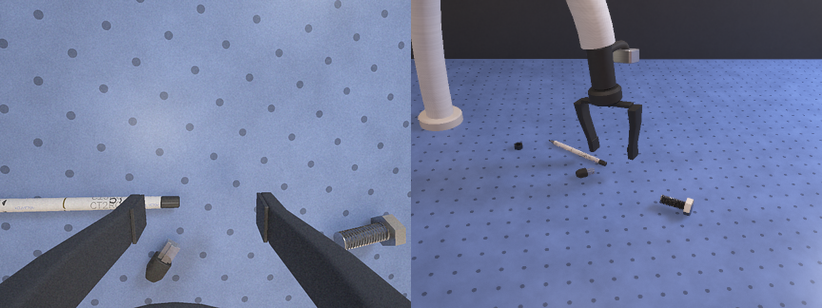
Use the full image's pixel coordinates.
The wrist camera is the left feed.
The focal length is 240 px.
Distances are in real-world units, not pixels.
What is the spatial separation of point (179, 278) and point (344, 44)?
23.7 centimetres

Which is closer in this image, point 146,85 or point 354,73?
point 146,85

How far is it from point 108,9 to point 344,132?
0.21 m

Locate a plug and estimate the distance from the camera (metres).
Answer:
(161, 261), 0.184 metres

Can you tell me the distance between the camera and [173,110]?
181 millimetres

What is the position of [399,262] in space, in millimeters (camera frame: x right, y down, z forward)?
(192, 107, 236)

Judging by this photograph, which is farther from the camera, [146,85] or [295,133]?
[295,133]

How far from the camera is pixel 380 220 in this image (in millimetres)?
212

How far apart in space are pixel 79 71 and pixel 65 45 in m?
0.02

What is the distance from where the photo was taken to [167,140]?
18.3 cm

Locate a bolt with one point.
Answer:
[373, 233]

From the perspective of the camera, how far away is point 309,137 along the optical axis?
0.20m

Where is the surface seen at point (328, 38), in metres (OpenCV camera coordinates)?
(0.098, -0.092, 0.190)

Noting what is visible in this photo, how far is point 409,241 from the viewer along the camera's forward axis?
23.4 cm

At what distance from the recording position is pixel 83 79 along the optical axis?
0.551 ft

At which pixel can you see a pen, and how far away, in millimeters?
[81,204], 172 millimeters

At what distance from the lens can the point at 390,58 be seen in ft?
0.66

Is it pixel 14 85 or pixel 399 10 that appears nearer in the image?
pixel 14 85

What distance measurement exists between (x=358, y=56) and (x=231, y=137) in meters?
0.12

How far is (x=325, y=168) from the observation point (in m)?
0.21
